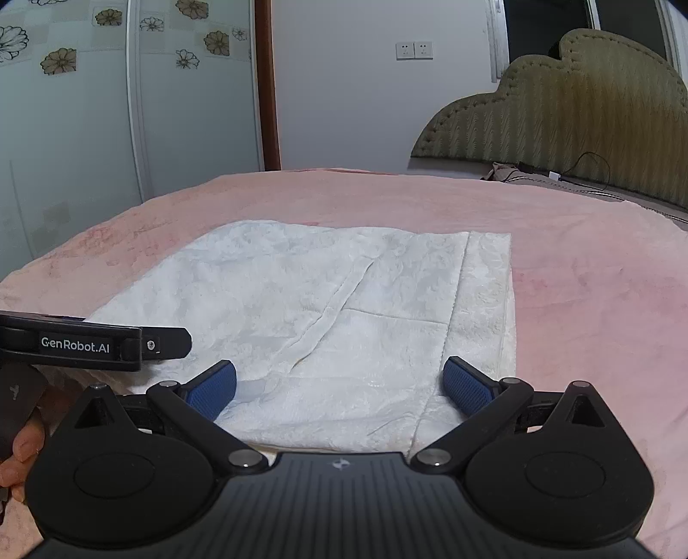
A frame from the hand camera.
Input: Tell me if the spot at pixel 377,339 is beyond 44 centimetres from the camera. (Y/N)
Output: N.
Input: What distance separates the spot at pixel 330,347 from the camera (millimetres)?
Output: Roughly 172 millimetres from the viewpoint.
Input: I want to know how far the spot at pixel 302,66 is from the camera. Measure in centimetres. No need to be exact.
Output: That's 127 centimetres.
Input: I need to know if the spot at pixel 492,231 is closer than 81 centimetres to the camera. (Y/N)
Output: Y.
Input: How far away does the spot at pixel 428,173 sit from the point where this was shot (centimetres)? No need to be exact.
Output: That's 133 centimetres.
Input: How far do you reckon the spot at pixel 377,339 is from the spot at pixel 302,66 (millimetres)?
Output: Approximately 1581 millimetres.
